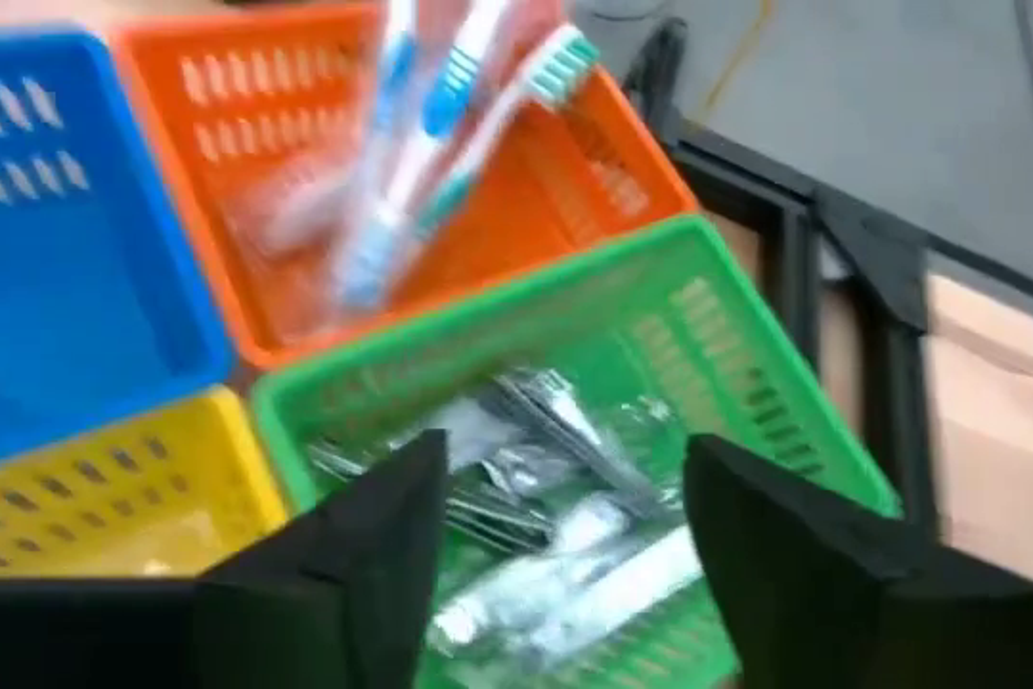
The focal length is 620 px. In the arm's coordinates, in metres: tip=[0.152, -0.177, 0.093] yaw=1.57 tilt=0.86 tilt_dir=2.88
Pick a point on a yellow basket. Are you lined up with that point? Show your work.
Yellow basket: at (144, 498)
Where the gripper would land if lowered straight down: (451, 534)
Error right in the picture ≈ -0.084 m
Error up in the picture ≈ 0.003 m
Picture right, in the arm's axes = (cos(yaw), sin(yaw)) = (cos(1.57), sin(1.57)) = (0.001, 1.000)
Picture up, in the arm's axes = (-sin(yaw), cos(yaw)) = (-1.000, 0.001)
Move = error right × picture right + error up × picture up = -0.084 × (0.001, 1.000) + 0.003 × (-1.000, 0.001) = (-0.003, -0.084) m
Target = tip + move = (0.152, -0.177) + (-0.003, -0.084) = (0.149, -0.261) m
Length of the move = √((-0.003)² + (-0.084)²) = 0.084 m
Lined up (within 0.02 m)? 0.084 ≥ 0.02, so no
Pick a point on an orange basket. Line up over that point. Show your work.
Orange basket: at (582, 182)
Where the gripper would land if lowered straight down: (451, 534)
Error right in the picture ≈ 0.041 m
Error up in the picture ≈ 0.129 m
Picture right, in the arm's axes = (cos(yaw), sin(yaw)) = (cos(1.57), sin(1.57)) = (0.001, 1.000)
Picture up, in the arm's axes = (-sin(yaw), cos(yaw)) = (-1.000, 0.001)
Move = error right × picture right + error up × picture up = 0.041 × (0.001, 1.000) + 0.129 × (-1.000, 0.001) = (-0.129, 0.041) m
Target = tip + move = (0.152, -0.177) + (-0.129, 0.041) = (0.023, -0.136) m
Length of the move = √((-0.129)² + 0.041²) = 0.135 m
Lined up to begin with (within 0.02 m)? 0.135 ≥ 0.02, so no
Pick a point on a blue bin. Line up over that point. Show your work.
Blue bin: at (54, 332)
Where the gripper would land if lowered straight down: (451, 534)
Error right in the picture ≈ -0.121 m
Error up in the picture ≈ 0.051 m
Picture right, in the arm's axes = (cos(yaw), sin(yaw)) = (cos(1.57), sin(1.57)) = (0.001, 1.000)
Picture up, in the arm's axes = (-sin(yaw), cos(yaw)) = (-1.000, 0.001)
Move = error right × picture right + error up × picture up = -0.121 × (0.001, 1.000) + 0.051 × (-1.000, 0.001) = (-0.051, -0.121) m
Target = tip + move = (0.152, -0.177) + (-0.051, -0.121) = (0.101, -0.298) m
Length of the move = √((-0.051)² + (-0.121)²) = 0.131 m
Lined up to begin with (within 0.02 m)? 0.131 ≥ 0.02, so no
